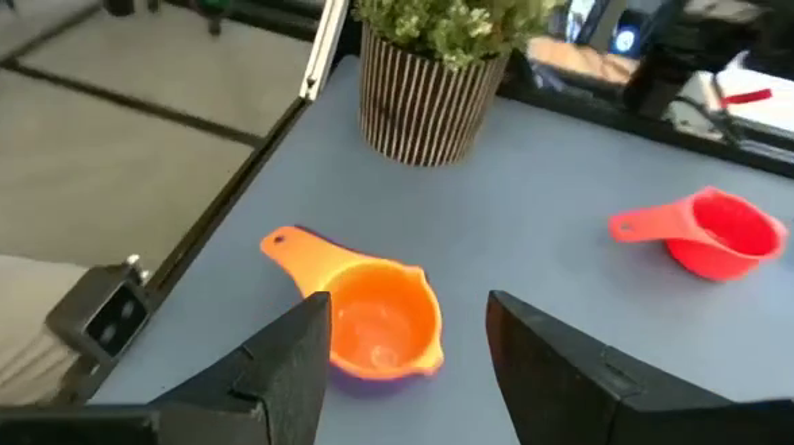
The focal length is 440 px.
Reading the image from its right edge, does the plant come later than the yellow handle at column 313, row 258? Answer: no
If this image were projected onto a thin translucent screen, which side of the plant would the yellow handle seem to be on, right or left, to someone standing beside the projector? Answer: left
